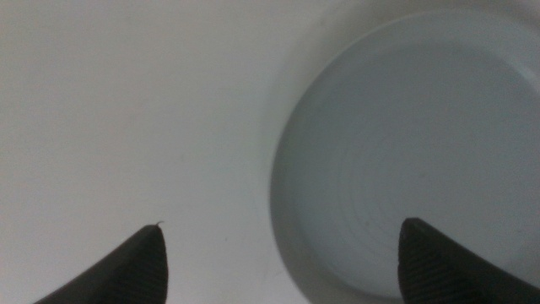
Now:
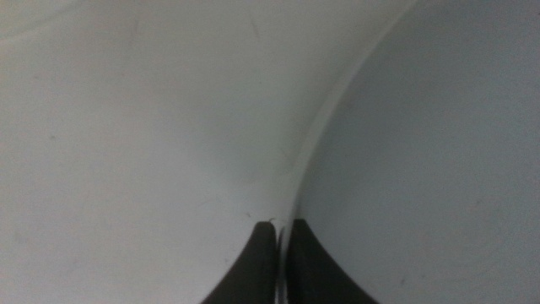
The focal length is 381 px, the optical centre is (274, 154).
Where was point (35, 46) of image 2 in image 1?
out of view
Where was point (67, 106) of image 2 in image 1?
out of view
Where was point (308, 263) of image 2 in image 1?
on the gripper
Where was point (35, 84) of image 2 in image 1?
out of view
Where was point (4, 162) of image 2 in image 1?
out of view
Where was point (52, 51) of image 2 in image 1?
out of view
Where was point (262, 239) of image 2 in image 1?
on the gripper
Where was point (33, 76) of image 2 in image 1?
out of view
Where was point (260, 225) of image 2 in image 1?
on the gripper
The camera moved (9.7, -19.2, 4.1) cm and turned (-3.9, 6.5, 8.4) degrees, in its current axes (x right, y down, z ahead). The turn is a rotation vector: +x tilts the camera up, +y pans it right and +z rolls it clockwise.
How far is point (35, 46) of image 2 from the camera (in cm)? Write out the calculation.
In image 1: out of view, so can't triangulate
Depth ≈ 11.7 cm
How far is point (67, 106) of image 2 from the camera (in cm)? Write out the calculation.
In image 1: out of view, so can't triangulate
Depth ≈ 12.4 cm
